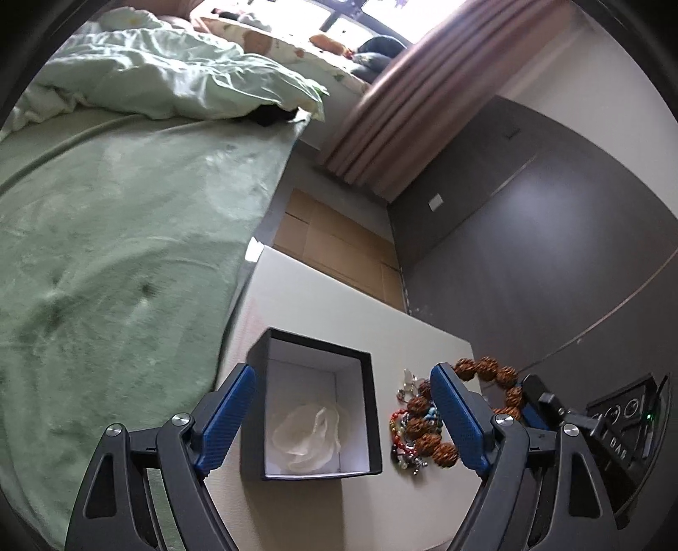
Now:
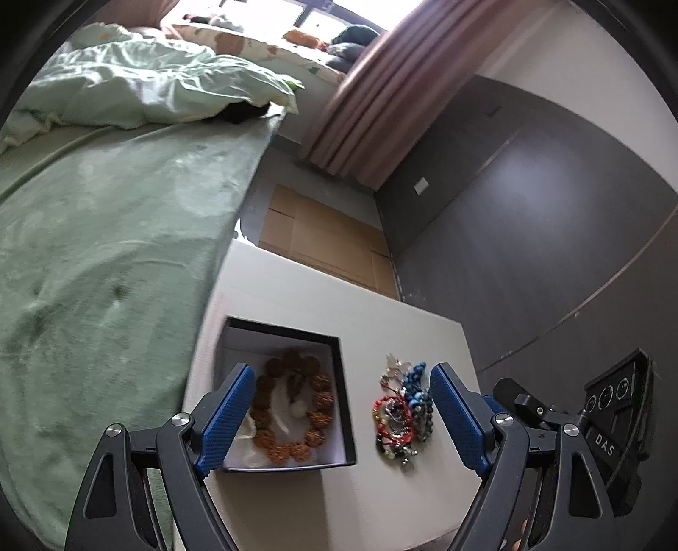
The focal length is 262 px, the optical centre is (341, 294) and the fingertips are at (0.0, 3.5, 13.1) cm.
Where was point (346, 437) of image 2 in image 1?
[372, 448]
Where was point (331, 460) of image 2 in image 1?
[353, 469]
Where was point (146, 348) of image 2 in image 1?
[175, 350]
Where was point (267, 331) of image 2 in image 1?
[305, 344]
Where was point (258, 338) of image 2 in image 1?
[297, 350]
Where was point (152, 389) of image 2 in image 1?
[181, 393]
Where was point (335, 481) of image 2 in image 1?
[354, 490]
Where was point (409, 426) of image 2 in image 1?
[421, 439]
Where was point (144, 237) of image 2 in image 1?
[174, 235]
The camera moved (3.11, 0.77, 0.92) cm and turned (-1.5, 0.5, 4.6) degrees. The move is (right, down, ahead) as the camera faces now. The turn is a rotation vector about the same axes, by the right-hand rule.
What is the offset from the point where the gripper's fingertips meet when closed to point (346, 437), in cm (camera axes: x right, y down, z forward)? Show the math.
In image 1: (372, 448)
Lens distortion: too large to triangulate
Depth ~ 18.6 cm
Right of the camera ~ 0.4 cm
Down from the camera ~ 11.3 cm
Offset = (right, down, depth) - fingertips = (0.4, 11.3, 18.6) - (0.0, 3.5, 13.1) = (0.4, 7.8, 5.5) cm
If I closed now, would that point be between the fingertips? no
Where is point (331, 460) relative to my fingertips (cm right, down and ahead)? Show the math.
In image 1: (353, 469)
Lens distortion: too large to triangulate
Depth ~ 18.6 cm
Right of the camera ~ -0.8 cm
Down from the camera ~ 13.7 cm
Offset = (right, down, depth) - fingertips = (-0.8, 13.7, 18.6) - (0.0, 3.5, 13.1) = (-0.8, 10.2, 5.5) cm
If I closed now, would that point be between the fingertips? no
